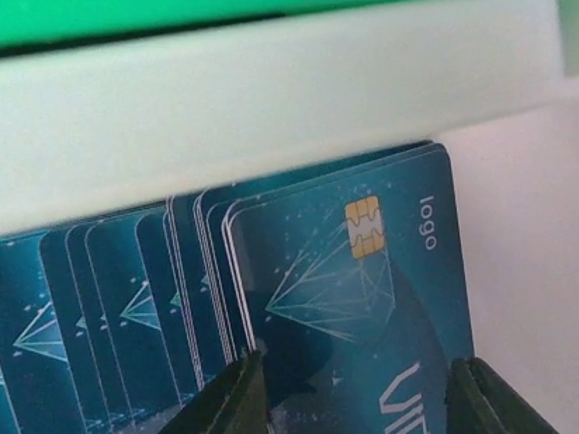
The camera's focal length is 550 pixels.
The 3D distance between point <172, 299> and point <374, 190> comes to 4.3cm.
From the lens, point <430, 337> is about 11.3cm away.
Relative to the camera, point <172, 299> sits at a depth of 10.5cm.
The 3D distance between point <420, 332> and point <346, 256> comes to 2.5cm.
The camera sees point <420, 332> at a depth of 11.1cm.
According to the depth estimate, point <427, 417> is 11.4cm from the camera.
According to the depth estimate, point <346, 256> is 10.2cm from the camera.
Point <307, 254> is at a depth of 9.8cm.
